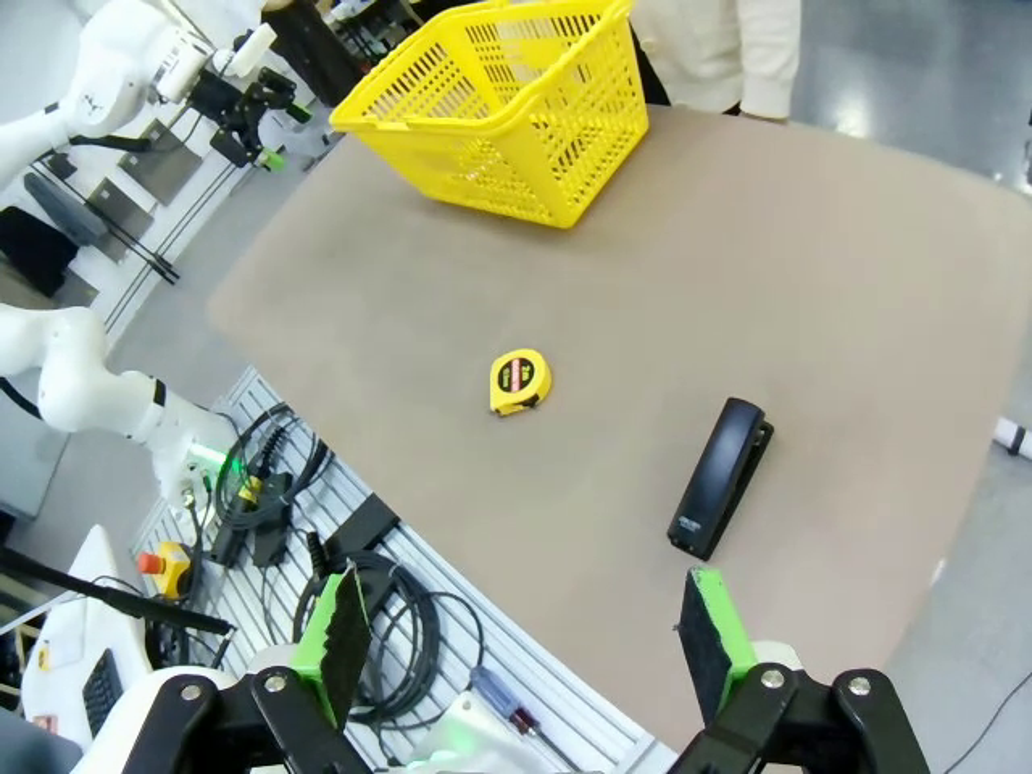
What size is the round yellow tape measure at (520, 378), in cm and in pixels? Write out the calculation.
True span: about 5.9 cm
Endpoints: (520, 350), (520, 410)
Span in pixels = 410 - 350 = 60 px
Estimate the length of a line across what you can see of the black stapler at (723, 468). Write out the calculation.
True span: about 11.3 cm
Endpoints: (684, 548), (755, 405)
Span in pixels = sqrt((755 - 684)^2 + (548 - 405)^2) = 160 px
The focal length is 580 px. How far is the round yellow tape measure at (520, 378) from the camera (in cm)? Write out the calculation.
Depth = focal length * true span / span in pixels = 580 * 5.9 / 60 = 57.0 cm
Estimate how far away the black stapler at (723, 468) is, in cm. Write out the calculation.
Depth = focal length * true span / span in pixels = 580 * 11.3 / 160 = 41.0 cm
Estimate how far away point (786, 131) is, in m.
0.56
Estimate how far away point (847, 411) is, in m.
0.41
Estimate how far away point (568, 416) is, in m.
0.53
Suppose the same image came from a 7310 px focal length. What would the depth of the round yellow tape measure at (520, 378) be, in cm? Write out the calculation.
Depth = focal length * true span / span in pixels = 7310 * 5.9 / 60 = 718.8 cm
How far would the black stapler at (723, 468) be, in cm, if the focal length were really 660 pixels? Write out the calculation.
Depth = focal length * true span / span in pixels = 660 * 11.3 / 160 = 46.6 cm
